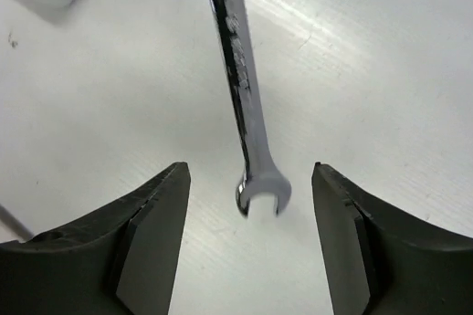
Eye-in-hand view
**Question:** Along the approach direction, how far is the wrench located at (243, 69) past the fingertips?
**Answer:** About 2.1 inches

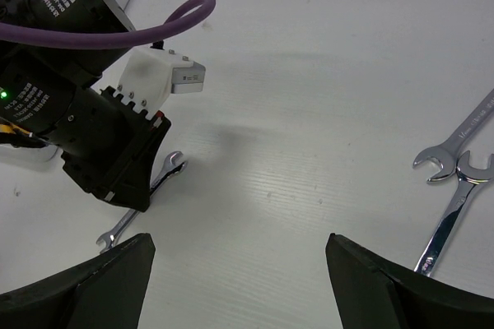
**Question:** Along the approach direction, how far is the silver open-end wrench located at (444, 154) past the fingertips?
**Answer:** About 5.5 inches

